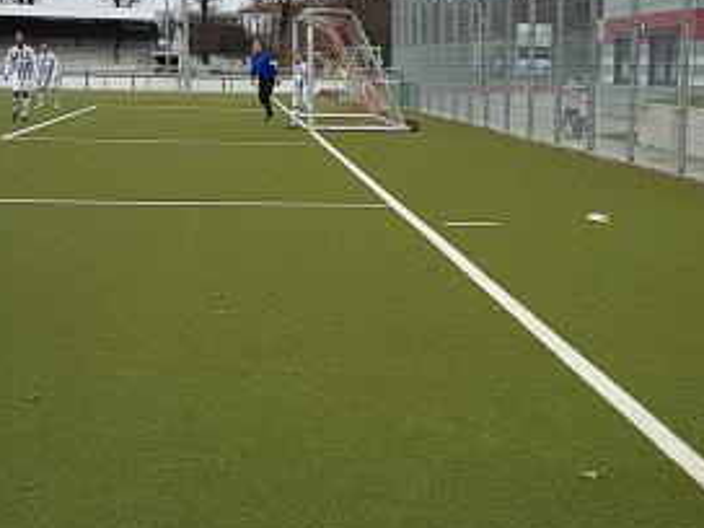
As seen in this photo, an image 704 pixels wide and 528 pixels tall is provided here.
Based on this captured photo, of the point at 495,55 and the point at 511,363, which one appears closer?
the point at 511,363

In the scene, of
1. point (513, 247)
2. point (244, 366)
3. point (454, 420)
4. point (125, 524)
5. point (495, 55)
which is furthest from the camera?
point (495, 55)

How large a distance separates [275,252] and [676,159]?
10.3 meters

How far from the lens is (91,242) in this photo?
463 inches

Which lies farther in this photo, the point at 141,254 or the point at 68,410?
the point at 141,254

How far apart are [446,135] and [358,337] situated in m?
22.8

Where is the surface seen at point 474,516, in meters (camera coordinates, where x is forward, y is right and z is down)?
(4.66, 0.42, 0.86)

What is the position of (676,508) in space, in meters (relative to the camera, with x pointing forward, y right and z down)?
(4.72, 1.13, 0.85)

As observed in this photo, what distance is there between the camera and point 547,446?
5.52 meters

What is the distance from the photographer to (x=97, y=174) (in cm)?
1855

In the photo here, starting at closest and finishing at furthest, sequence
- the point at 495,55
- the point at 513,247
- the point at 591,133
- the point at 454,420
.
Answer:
the point at 454,420, the point at 513,247, the point at 591,133, the point at 495,55

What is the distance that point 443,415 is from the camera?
5997mm

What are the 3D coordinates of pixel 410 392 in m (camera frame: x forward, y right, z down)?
(6.42, 0.27, 0.60)

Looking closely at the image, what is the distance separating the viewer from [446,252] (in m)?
11.3

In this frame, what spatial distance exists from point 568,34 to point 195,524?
2267cm

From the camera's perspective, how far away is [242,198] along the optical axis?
15685mm

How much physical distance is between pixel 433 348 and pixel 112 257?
414 cm

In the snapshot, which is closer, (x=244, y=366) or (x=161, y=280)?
(x=244, y=366)

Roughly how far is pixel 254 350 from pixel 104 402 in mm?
1266

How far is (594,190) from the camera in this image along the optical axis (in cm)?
1703

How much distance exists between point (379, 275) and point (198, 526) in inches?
218

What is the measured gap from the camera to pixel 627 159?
21.8 metres

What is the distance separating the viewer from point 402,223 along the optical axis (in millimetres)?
13311
